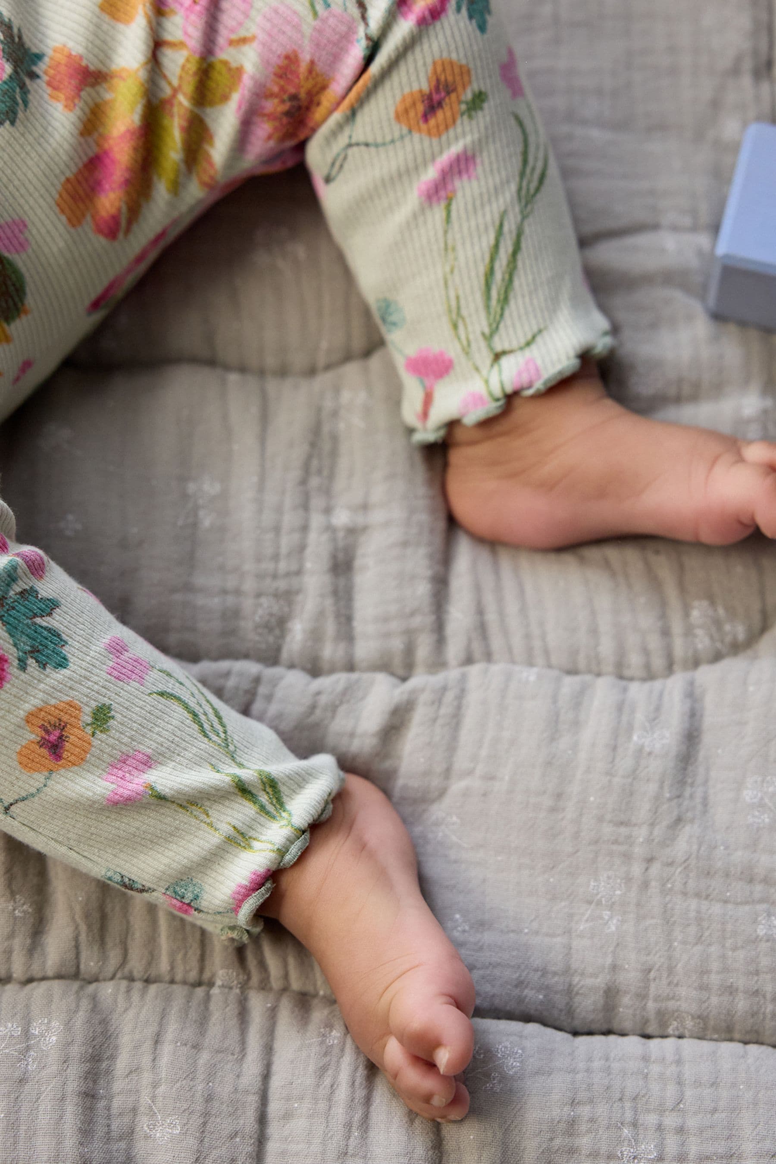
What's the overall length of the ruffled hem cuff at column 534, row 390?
Approximately 6.8 centimeters.
